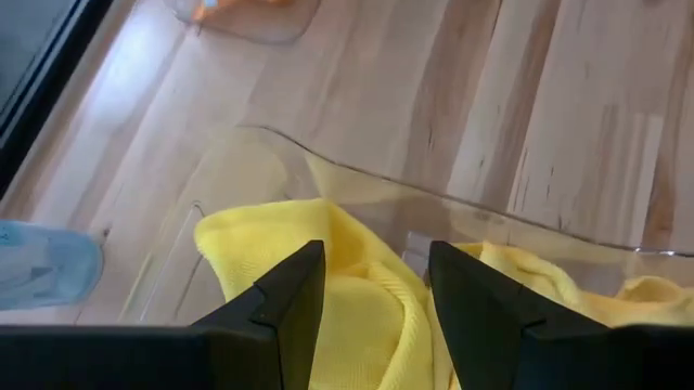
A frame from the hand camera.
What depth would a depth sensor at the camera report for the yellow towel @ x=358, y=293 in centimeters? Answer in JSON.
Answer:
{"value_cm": 18.3}
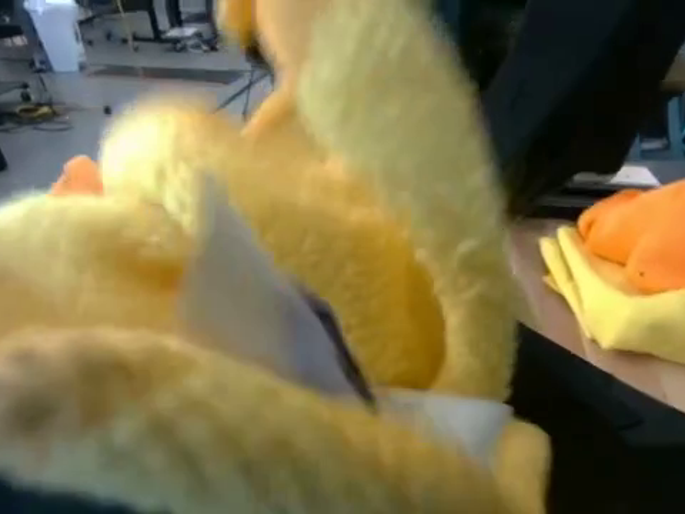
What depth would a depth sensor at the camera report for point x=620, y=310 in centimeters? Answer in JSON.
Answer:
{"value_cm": 34.4}
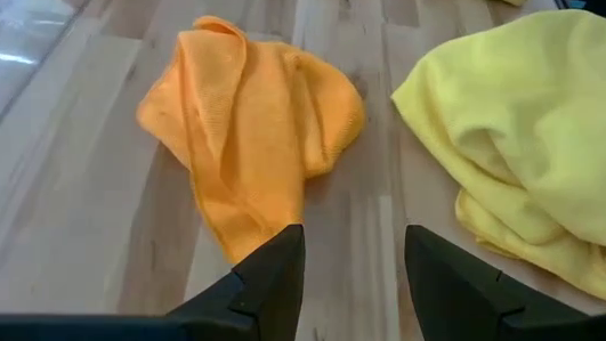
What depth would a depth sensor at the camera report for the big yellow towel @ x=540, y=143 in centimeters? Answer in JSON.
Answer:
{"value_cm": 22.6}
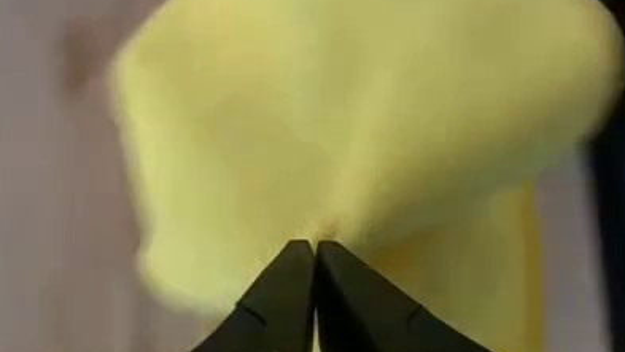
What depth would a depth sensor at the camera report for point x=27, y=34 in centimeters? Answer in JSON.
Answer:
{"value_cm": 25.2}
